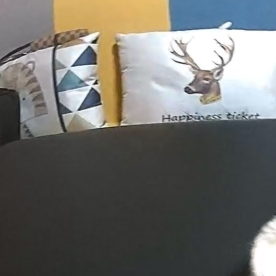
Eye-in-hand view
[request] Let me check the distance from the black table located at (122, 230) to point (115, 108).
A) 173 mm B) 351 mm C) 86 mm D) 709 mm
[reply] D
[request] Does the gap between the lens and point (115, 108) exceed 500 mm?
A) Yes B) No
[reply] A
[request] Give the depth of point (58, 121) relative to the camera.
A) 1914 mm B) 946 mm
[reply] B
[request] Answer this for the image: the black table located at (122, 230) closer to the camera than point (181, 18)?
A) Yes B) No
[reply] A
